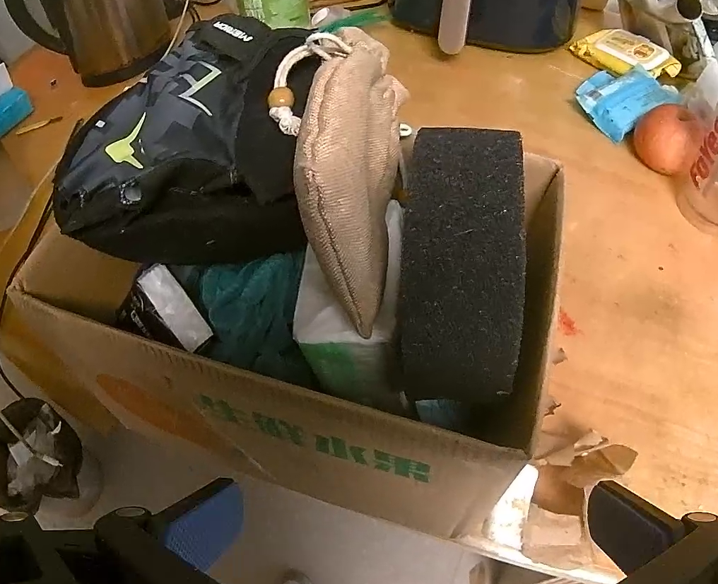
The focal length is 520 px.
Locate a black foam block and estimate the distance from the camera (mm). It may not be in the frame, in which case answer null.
(463, 261), 182 mm
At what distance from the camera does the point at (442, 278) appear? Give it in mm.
183 mm
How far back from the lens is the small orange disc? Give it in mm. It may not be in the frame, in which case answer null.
null
